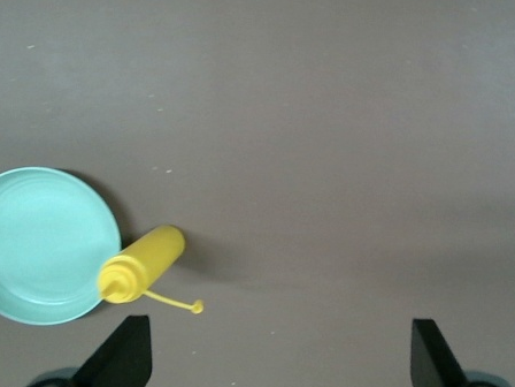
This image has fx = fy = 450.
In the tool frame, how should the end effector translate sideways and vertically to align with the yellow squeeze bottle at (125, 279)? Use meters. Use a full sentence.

The alignment correction needed for the yellow squeeze bottle at (125, 279) in the gripper frame is 0.163 m to the left and 0.074 m down.

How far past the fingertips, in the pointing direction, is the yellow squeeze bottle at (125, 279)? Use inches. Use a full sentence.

Along where the gripper points, the separation between its tips and the yellow squeeze bottle at (125, 279) is 9.6 in.

